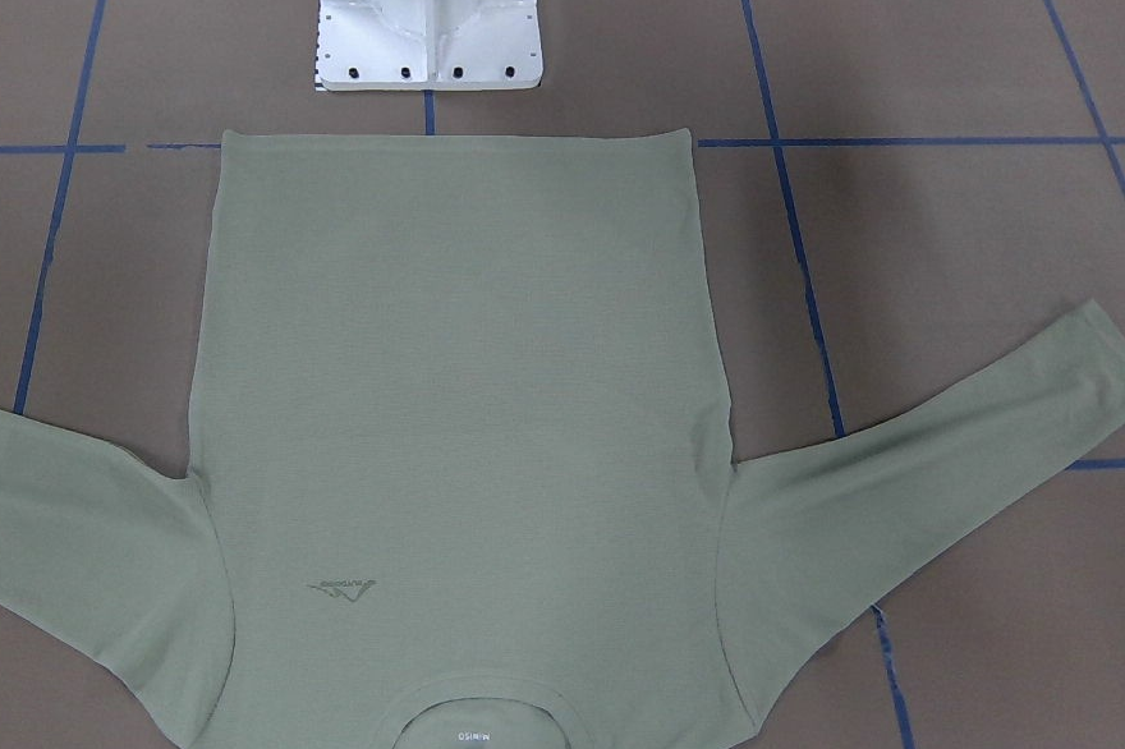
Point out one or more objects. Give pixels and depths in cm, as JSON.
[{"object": "green long-sleeve shirt", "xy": [458, 532], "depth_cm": 81.4}]
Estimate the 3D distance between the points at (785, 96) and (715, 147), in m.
0.126
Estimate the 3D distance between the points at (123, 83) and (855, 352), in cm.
86.6
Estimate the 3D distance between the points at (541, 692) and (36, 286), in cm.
63.8
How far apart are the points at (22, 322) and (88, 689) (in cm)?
36.9
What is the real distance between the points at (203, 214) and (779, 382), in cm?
62.9
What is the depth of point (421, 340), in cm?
89.0
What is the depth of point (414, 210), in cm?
95.7
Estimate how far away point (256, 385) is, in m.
0.867
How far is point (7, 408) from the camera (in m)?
0.845
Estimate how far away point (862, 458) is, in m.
0.846
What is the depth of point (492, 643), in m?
0.774
